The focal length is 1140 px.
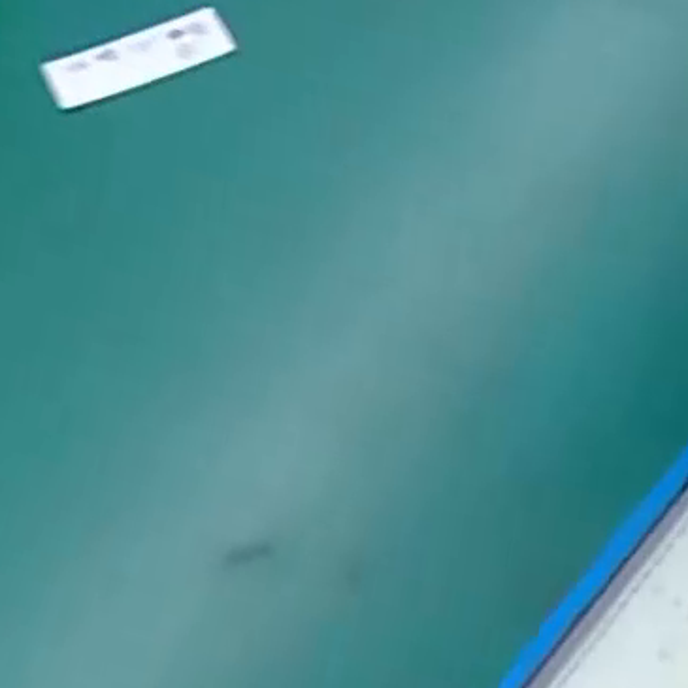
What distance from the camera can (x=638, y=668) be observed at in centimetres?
20.2

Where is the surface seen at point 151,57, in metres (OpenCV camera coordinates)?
(-0.050, -0.076, 0.305)

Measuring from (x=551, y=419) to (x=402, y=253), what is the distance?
110 mm

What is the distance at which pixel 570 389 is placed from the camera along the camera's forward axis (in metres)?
0.548

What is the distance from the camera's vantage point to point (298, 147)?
0.551 metres

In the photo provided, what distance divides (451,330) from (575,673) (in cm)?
36.6

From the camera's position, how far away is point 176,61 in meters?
0.303

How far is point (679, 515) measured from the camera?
0.217 metres

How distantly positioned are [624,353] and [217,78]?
0.232 metres

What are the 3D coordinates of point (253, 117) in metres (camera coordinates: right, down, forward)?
(-0.043, -0.108, 0.550)

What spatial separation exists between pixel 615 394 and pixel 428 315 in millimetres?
99

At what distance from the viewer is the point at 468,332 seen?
0.560m

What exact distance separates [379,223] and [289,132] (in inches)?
2.39

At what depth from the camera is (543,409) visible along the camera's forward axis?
0.557m

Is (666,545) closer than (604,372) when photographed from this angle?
Yes

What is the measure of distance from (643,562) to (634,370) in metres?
0.330

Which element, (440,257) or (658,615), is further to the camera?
(440,257)

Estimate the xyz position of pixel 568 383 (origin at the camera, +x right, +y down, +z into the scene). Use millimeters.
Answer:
(109, 19, 548)

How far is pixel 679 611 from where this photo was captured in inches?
8.15

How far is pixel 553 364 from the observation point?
547mm

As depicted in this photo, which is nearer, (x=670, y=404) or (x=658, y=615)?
(x=658, y=615)
